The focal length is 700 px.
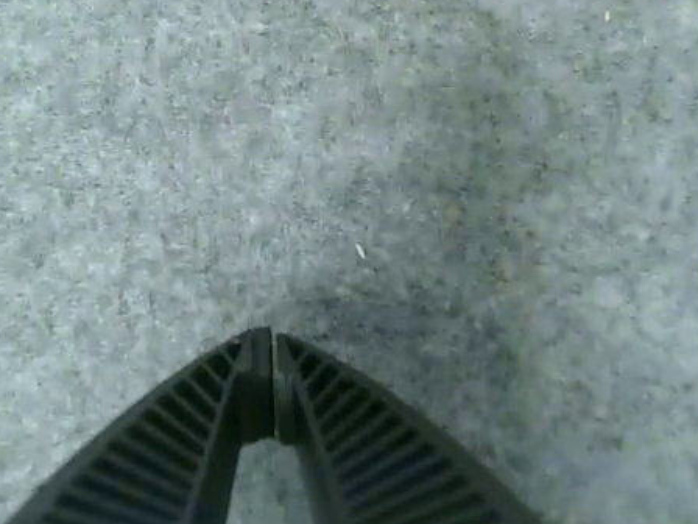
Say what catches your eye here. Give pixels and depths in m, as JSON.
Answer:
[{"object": "grey felt-covered desk", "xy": [287, 89], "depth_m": 0.175}]

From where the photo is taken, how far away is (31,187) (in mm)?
165

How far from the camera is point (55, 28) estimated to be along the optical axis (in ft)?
0.578

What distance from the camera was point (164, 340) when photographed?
15.8cm

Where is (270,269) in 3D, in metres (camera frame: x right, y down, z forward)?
(-0.018, 0.002, 0.163)

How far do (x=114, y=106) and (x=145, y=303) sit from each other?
5.1 centimetres

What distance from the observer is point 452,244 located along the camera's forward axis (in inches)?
6.58

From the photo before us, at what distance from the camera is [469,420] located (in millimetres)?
157

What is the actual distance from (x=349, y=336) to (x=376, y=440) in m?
0.067

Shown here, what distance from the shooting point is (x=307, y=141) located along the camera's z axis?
0.172 m

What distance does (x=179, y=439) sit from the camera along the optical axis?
9.6 cm

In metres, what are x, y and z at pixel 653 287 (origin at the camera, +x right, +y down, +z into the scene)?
(0.070, 0.006, 0.167)

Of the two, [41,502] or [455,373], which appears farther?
[455,373]

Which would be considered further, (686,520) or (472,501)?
(686,520)

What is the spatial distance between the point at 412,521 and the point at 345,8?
0.140 metres

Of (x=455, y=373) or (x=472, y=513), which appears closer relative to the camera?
(x=472, y=513)

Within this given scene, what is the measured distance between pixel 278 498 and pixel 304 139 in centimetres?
8.3

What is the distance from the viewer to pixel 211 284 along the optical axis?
162mm
